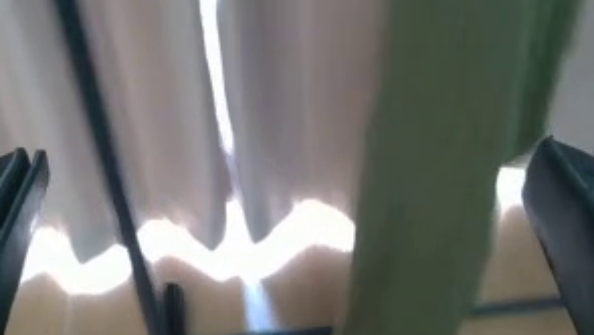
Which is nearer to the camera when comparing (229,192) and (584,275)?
(584,275)

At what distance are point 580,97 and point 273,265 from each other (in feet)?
1.71

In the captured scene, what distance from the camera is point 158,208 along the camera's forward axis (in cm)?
99.7

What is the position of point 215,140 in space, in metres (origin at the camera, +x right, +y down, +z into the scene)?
(-0.116, -0.038, 0.920)

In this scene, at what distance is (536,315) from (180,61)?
657 mm

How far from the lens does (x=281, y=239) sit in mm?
1085

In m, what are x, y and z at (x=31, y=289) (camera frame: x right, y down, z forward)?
(-0.450, 0.207, 1.064)

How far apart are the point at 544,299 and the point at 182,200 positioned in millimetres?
582

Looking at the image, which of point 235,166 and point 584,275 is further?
point 235,166

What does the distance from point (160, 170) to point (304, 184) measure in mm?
221

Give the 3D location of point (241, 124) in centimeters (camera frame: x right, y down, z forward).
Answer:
(-7.7, -5.9, 89.9)

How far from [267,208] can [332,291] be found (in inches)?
6.86

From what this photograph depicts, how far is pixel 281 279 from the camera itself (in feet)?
3.52

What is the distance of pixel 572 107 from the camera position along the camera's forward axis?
96.0cm

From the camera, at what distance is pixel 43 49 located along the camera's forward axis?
30.70 inches

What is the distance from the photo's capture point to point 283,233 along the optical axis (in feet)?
3.55

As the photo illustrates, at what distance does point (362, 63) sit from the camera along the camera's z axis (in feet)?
2.84

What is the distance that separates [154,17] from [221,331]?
0.49m

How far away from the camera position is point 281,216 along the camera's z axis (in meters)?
1.05

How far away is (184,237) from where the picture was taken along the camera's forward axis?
105.1 cm
